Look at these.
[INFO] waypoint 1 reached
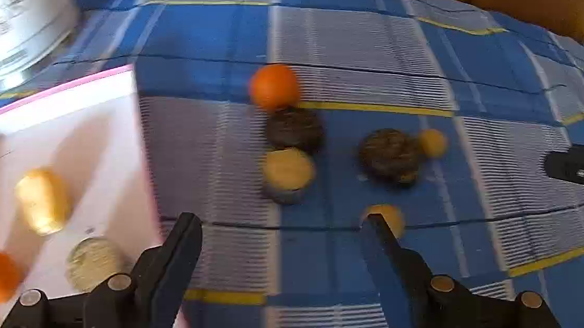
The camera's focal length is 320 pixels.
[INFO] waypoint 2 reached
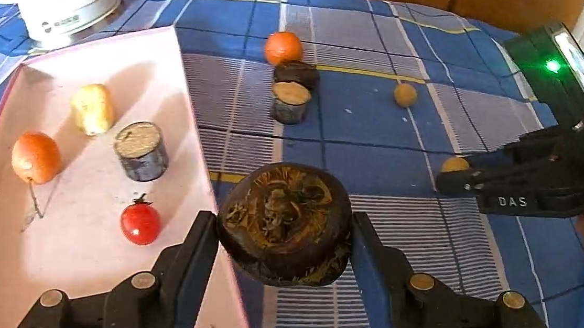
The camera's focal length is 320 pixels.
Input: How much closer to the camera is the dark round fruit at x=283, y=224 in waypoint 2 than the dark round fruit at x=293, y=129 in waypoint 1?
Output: 4.8 inches
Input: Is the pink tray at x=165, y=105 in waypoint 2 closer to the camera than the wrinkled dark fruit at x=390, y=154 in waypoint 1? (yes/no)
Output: no
